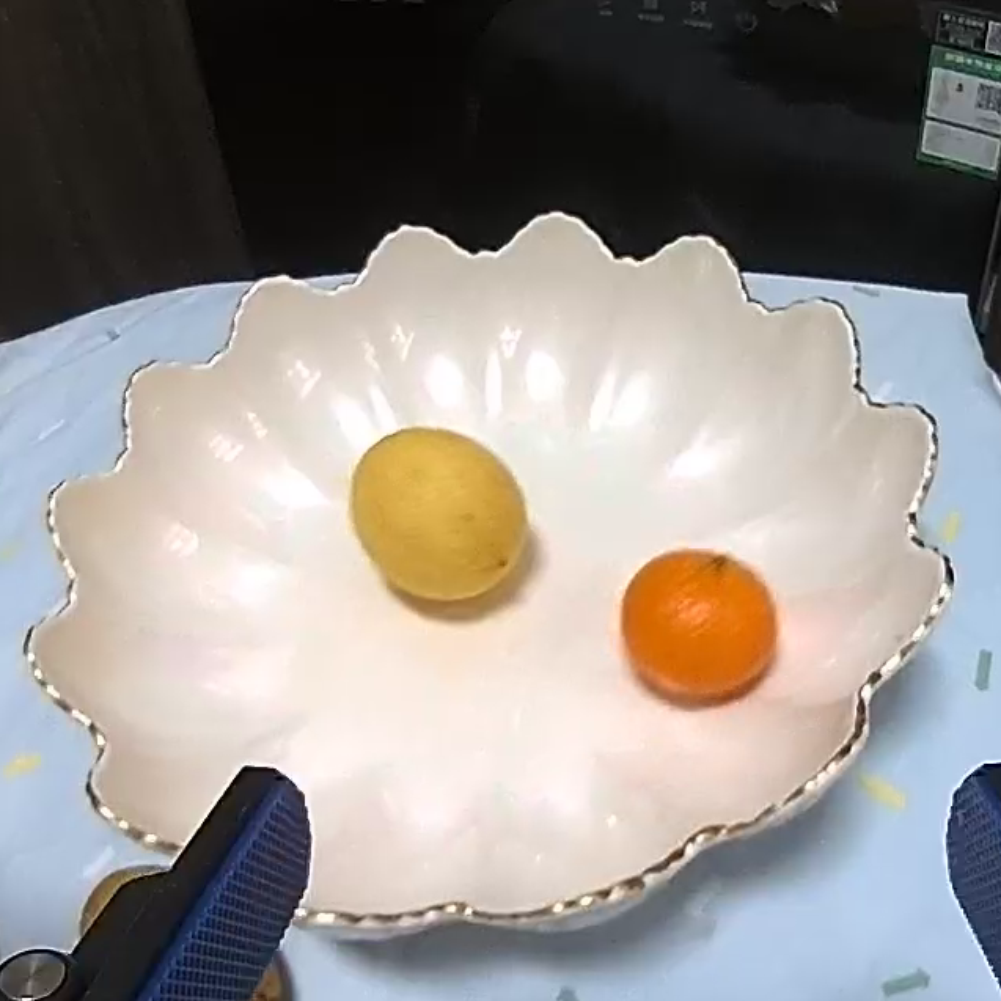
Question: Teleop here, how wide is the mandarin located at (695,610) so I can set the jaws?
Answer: About 4.6 cm.

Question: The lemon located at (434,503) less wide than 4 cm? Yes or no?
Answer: No

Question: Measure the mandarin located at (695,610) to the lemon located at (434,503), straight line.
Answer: I get 8.9 cm.

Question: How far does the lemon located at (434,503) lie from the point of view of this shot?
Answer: Approximately 30.2 cm.

